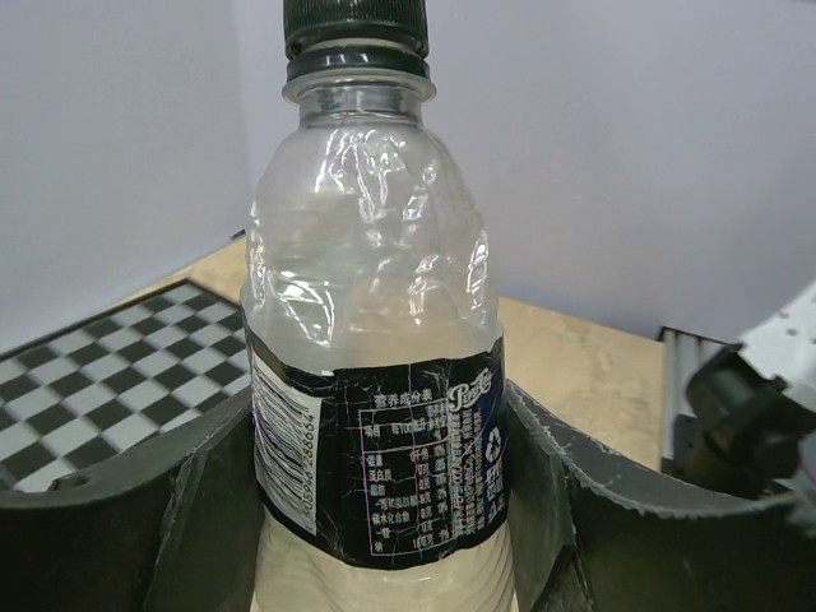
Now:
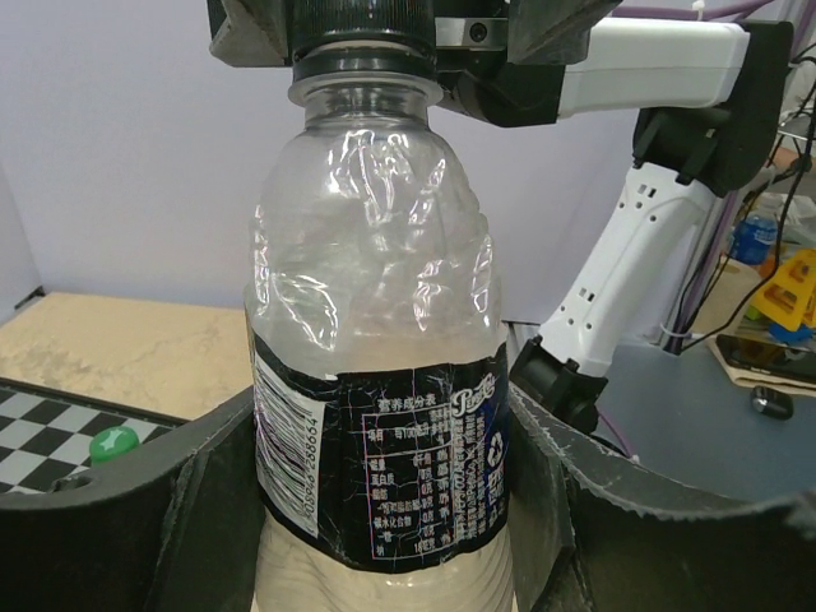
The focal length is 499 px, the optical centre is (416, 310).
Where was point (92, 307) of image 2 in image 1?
hidden
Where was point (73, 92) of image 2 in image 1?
hidden
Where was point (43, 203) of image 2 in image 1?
[268, 151]
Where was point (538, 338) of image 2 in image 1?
[739, 345]
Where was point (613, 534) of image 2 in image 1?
on the gripper
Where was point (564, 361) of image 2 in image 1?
[769, 377]
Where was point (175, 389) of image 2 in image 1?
hidden
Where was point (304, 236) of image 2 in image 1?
moved
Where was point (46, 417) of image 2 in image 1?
[233, 327]
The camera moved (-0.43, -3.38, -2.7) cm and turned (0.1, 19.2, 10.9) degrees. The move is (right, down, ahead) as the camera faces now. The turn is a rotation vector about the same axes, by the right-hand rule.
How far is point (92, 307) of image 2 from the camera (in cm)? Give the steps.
In image 1: hidden, so can't triangulate
Depth ~ 76.0 cm
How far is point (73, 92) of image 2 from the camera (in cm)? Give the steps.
In image 1: hidden, so can't triangulate
Depth ~ 67.1 cm
